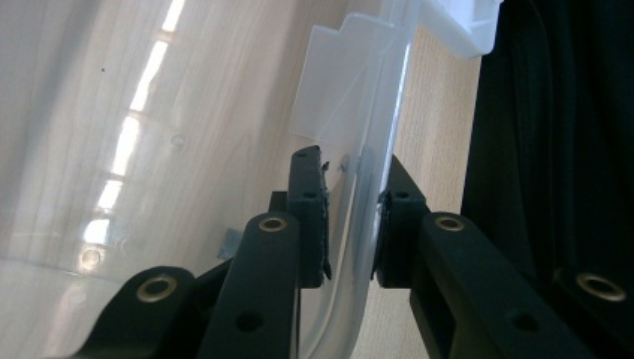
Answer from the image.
**What's the camera depth reading for the spot at (313, 29)?
A. 5.1 centimetres
B. 35.8 centimetres
C. 18.7 centimetres
D. 9.8 centimetres**
C. 18.7 centimetres

**Tell me the distance from the viewpoint to the spot at (551, 256).
A. 19.5 centimetres
B. 56.8 centimetres
C. 39.8 centimetres
D. 27.8 centimetres**
A. 19.5 centimetres

**Find the depth of the spot at (367, 135).
A. 3.5 centimetres
B. 36.6 centimetres
C. 7.6 centimetres
D. 16.7 centimetres**
C. 7.6 centimetres

**How far are the spot at (589, 17) and the spot at (367, 135) from each other?
A. 10.4 centimetres
B. 22.4 centimetres**
B. 22.4 centimetres

**Can you tell if the spot at (20, 148) is closer to the camera than the spot at (589, 17)?
A. Yes
B. No**
A. Yes

**Tell me the distance between the camera and the spot at (422, 228).
A. 5.0 centimetres
B. 7.2 centimetres**
B. 7.2 centimetres

**Please determine how far apart the spot at (551, 256) and the spot at (455, 229) are.
A. 17.1 centimetres
B. 28.3 centimetres**
A. 17.1 centimetres

